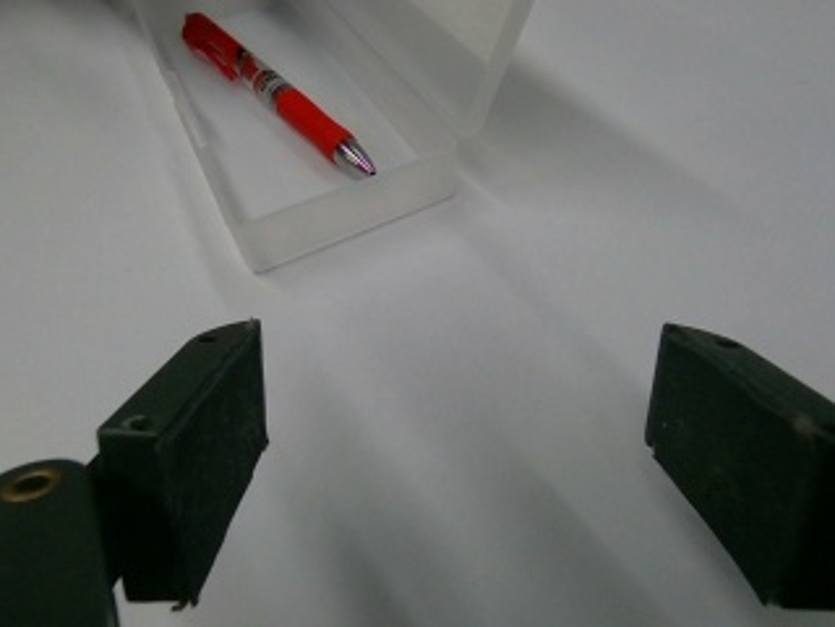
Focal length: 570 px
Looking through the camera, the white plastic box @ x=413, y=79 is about 193mm away.
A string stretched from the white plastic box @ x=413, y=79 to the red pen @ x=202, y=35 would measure 103mm.
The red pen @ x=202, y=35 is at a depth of 234mm.
